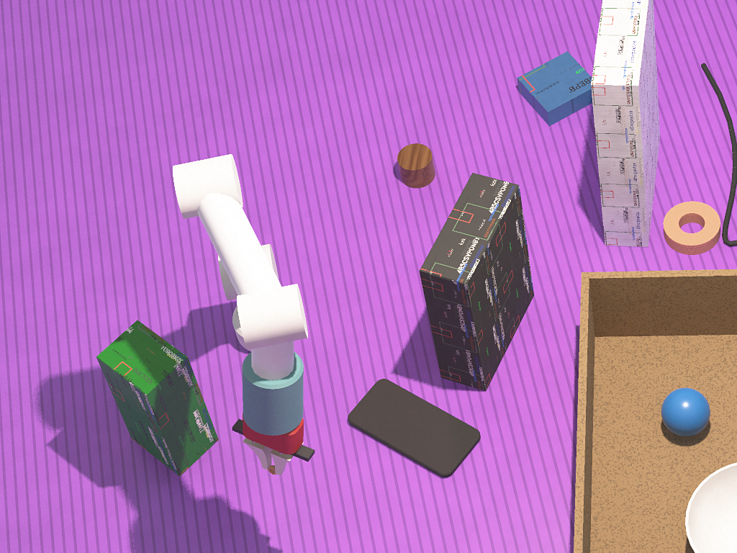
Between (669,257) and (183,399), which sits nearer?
(183,399)

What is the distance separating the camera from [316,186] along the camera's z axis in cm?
268.1

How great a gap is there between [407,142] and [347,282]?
237 mm

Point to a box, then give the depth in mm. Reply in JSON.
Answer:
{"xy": [626, 119], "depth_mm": 2358}

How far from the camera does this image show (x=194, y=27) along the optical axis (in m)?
2.892

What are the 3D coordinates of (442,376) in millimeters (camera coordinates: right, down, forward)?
(89, 121, 2465)

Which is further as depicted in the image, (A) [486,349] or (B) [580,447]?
(A) [486,349]

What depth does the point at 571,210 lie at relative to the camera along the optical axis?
2596 millimetres

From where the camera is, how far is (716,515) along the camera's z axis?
2.285m

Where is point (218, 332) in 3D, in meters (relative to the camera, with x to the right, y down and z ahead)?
(-0.187, 0.070, 2.560)

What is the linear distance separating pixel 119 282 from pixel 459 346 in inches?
19.40

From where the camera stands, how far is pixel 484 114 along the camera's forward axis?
2.715 meters

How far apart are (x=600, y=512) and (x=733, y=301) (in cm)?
29.6

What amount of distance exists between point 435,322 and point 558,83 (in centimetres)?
47.1

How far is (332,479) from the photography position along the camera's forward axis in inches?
94.68

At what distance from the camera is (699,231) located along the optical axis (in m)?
2.523

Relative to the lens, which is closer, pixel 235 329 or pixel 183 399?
pixel 183 399

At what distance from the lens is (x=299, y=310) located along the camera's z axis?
208.2cm
